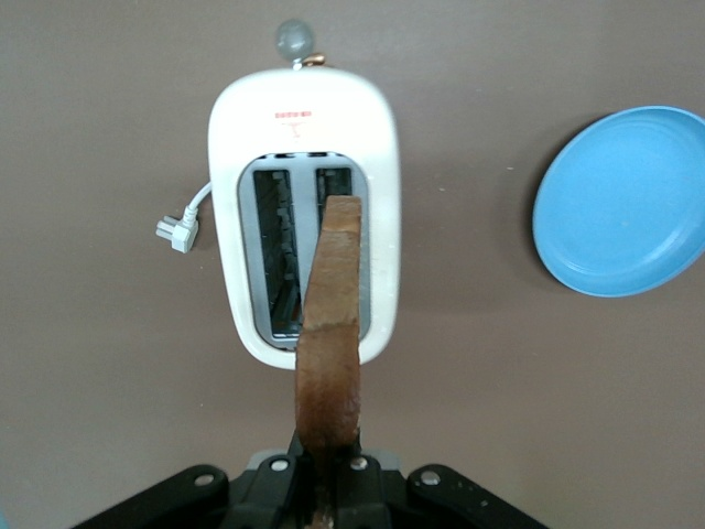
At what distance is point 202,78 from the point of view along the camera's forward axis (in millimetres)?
408

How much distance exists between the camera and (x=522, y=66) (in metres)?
0.406

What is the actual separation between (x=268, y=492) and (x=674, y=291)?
55.7cm

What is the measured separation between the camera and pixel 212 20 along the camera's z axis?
39.0 centimetres

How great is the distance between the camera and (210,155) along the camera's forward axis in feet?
0.921

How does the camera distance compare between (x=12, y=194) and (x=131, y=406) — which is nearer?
(x=12, y=194)

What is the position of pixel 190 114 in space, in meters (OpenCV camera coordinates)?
(-0.164, -0.153, 0.420)

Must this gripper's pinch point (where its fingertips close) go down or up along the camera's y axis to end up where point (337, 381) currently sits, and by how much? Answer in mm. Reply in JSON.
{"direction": "up", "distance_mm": 29}

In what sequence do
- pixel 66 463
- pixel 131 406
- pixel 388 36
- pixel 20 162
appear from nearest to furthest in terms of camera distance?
pixel 388 36
pixel 20 162
pixel 131 406
pixel 66 463

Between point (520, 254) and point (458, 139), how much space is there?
14.7cm

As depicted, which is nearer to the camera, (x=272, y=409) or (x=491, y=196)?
(x=491, y=196)

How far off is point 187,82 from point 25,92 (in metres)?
0.159

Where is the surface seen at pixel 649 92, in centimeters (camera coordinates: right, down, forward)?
(28.7, -17.3, 41.4)

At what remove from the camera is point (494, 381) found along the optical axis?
54.2 cm

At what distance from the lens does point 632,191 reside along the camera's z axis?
1.460 feet

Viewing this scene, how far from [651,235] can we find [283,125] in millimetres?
419

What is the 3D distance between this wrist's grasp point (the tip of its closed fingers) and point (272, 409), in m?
0.423

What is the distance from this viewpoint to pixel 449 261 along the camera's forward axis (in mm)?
481

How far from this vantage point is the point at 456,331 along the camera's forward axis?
1.687 ft

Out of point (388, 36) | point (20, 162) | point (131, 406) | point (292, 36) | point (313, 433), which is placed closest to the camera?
point (313, 433)

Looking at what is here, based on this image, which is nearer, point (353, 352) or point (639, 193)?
point (353, 352)

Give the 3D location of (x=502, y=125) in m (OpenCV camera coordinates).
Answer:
(0.147, -0.144, 0.426)

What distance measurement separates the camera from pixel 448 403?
555 mm

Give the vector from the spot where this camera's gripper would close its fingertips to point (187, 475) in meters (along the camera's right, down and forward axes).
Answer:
(-0.033, -0.009, -0.054)

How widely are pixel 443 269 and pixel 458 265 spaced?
1.8 centimetres

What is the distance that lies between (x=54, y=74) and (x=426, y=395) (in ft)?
1.759

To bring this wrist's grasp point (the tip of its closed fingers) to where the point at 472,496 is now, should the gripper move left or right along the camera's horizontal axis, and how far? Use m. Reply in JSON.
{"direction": "right", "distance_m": 0.038}
